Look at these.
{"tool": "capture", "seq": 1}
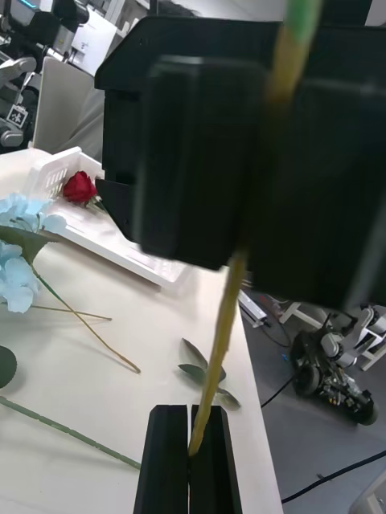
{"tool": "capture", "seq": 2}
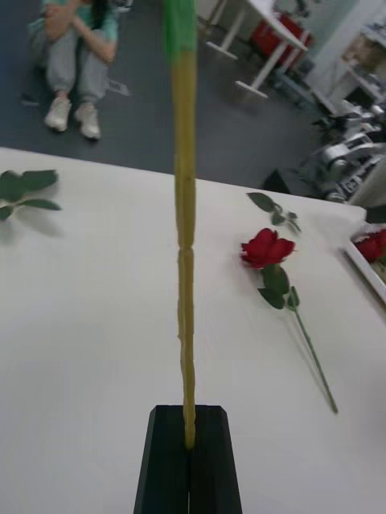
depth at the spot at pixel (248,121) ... 3.52 m.
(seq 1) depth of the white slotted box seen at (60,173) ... 0.71 m.
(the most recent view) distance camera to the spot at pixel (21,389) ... 0.29 m.
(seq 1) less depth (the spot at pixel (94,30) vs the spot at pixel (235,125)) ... The spot at pixel (235,125).
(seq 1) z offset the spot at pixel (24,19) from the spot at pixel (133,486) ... 1.40 m.
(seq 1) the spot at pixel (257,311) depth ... 2.59 m.
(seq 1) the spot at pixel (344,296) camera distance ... 0.07 m.
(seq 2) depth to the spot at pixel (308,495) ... 0.37 m.
